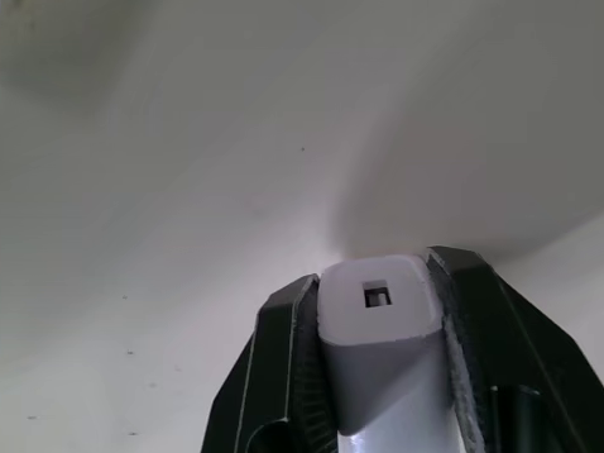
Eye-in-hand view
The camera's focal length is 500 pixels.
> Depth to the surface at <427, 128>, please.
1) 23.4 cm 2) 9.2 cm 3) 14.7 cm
2
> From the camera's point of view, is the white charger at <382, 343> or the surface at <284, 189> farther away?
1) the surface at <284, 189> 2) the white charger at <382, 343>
1
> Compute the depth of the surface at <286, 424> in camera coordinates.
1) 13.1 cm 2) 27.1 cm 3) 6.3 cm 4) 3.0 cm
3
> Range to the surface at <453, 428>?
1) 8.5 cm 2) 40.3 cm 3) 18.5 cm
1
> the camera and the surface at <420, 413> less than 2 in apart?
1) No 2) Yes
1
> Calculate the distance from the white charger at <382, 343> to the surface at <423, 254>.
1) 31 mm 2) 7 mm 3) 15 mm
1
